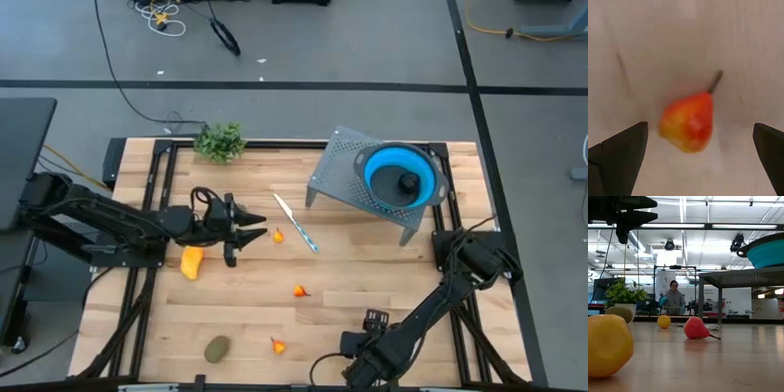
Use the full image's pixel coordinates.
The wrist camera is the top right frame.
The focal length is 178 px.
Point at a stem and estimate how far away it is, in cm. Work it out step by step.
Pixel: (715, 81)
Edges: (709, 93), (722, 70)
Span in pixels = √((722 - 709)² + (93 - 70)²) = 26 px
Actual span ≈ 1.5 cm
Depth = focal length × actual span / span in pixels = 178 × 1.5 / 26 = 10.3 cm
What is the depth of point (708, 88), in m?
0.105
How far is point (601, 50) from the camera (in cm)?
9.6
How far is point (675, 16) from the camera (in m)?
0.092
